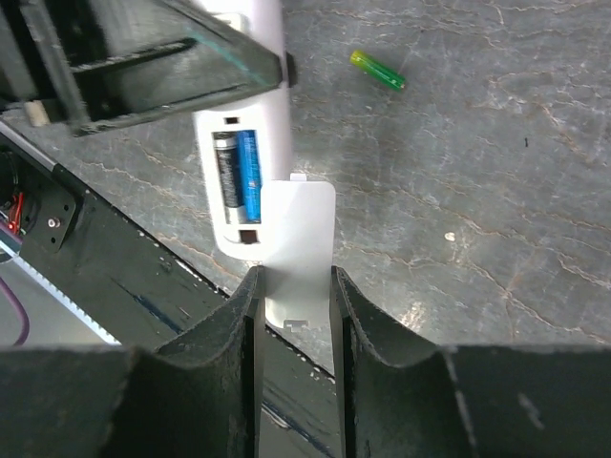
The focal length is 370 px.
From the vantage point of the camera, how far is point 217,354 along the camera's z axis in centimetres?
6.7

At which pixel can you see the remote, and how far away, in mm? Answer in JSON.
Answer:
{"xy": [249, 114], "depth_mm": 161}

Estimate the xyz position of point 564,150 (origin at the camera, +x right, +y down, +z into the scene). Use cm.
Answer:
(17.2, -5.2, 24.3)

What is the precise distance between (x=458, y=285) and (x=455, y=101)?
132 millimetres

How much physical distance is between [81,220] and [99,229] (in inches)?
0.96

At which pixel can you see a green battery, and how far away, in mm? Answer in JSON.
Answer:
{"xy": [377, 69], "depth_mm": 263}

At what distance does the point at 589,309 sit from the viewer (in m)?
0.250

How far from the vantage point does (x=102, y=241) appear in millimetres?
369

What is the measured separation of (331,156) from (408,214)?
0.073m

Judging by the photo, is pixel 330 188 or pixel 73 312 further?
pixel 73 312

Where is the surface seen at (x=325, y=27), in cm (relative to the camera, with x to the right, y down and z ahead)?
(1.6, -15.3, 28.0)

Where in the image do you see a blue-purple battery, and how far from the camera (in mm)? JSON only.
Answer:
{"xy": [247, 176], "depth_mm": 170}

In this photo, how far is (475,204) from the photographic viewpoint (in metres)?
0.264

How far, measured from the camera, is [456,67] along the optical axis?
256 millimetres

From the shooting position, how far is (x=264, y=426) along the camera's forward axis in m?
0.336

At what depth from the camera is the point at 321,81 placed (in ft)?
0.938

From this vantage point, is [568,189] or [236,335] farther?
[568,189]

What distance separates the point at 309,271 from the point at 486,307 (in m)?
0.186

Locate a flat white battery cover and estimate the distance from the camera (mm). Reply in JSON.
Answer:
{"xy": [299, 215], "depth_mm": 137}

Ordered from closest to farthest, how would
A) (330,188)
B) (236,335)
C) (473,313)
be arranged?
1. (236,335)
2. (330,188)
3. (473,313)

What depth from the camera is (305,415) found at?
32.5 cm
